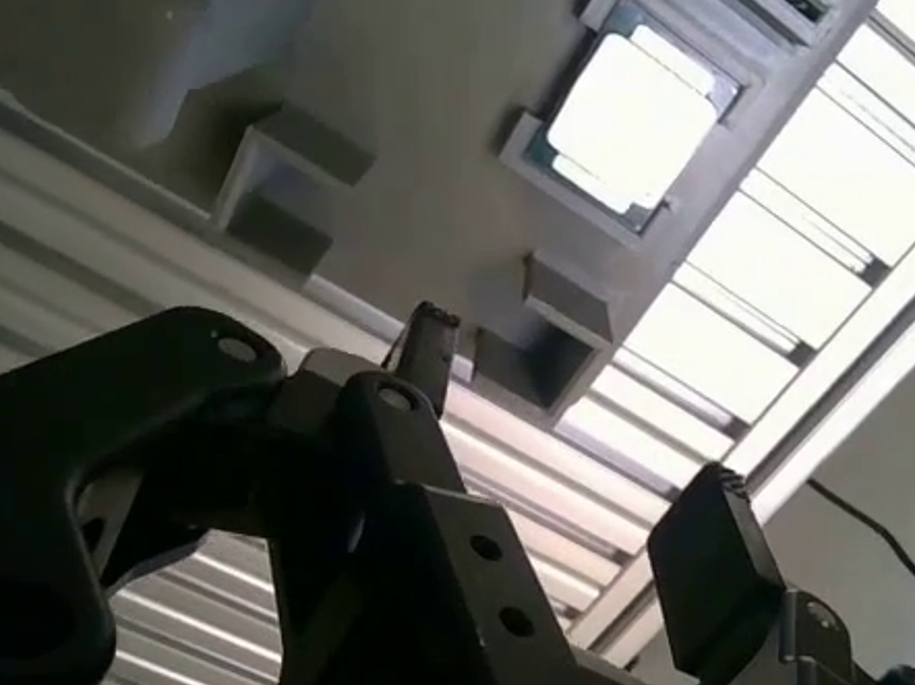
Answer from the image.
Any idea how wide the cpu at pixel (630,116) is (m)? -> about 0.043 meters
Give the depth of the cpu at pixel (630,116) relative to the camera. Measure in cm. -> about 25.0 centimeters
